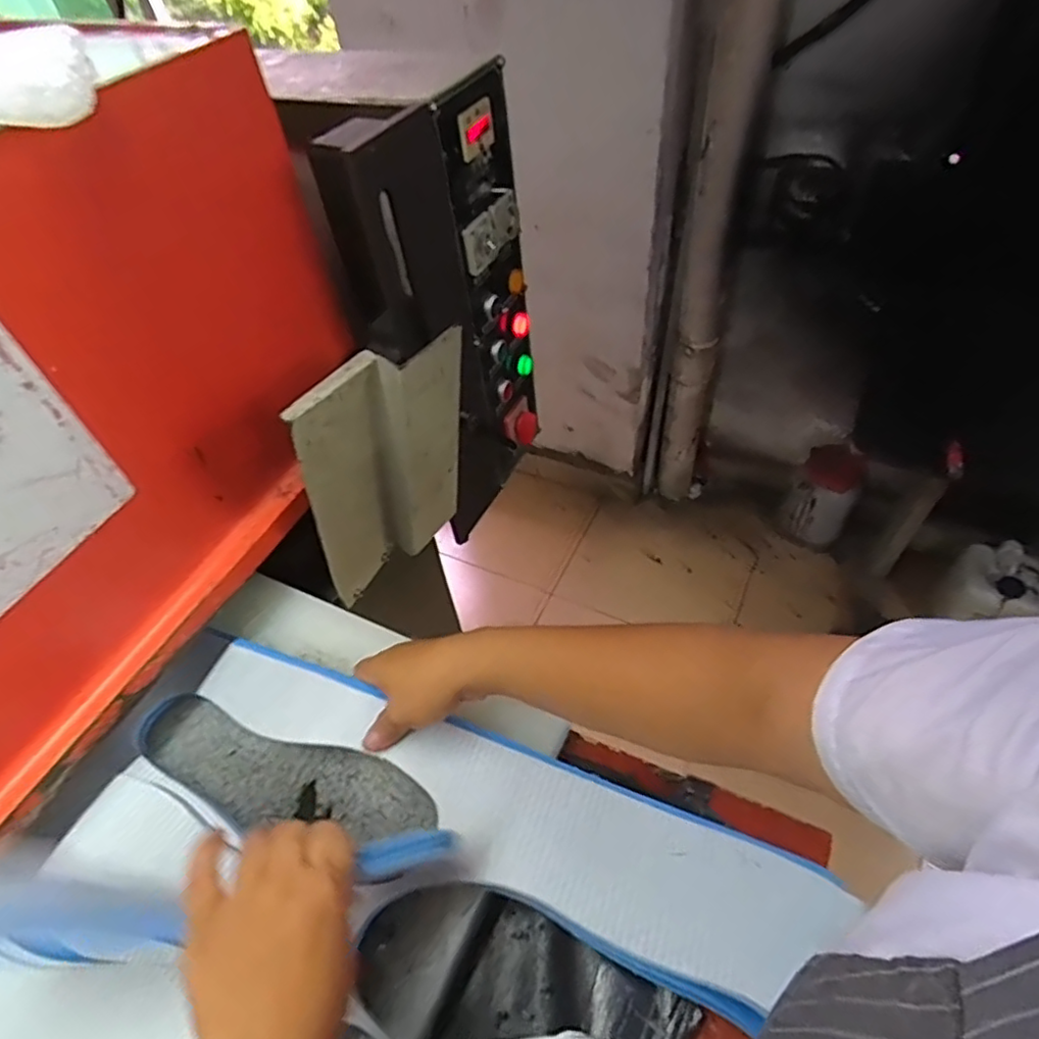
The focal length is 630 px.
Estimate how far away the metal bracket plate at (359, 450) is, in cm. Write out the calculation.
Edges: (352, 356), (352, 606)
Actual size ≈ 25.1 cm
Size in the image = 606 − 356 = 250 px
Depth = focal length × actual size ÷ size in the image = 630 × 25.1 ÷ 250 = 63.3 cm
